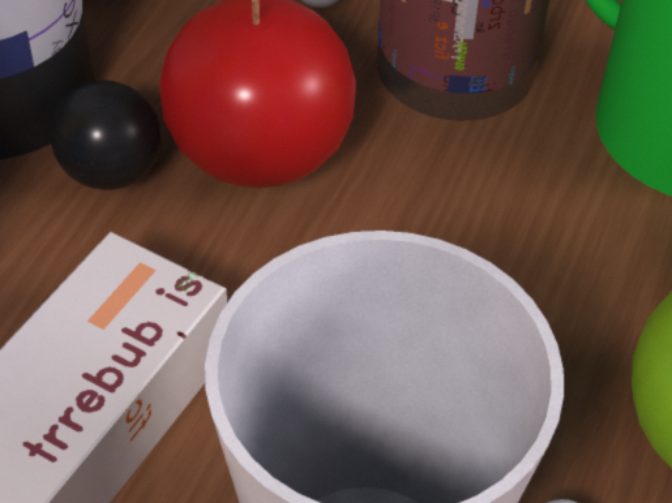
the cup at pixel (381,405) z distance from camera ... 15 inches.
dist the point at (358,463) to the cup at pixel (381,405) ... 1 inch.
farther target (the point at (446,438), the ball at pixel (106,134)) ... The ball at pixel (106,134).
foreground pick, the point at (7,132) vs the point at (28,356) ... The point at (28,356).
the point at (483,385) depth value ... 14 inches.
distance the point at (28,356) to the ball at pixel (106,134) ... 4 inches.
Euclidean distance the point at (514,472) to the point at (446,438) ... 3 inches.
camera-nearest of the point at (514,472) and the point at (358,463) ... The point at (514,472).
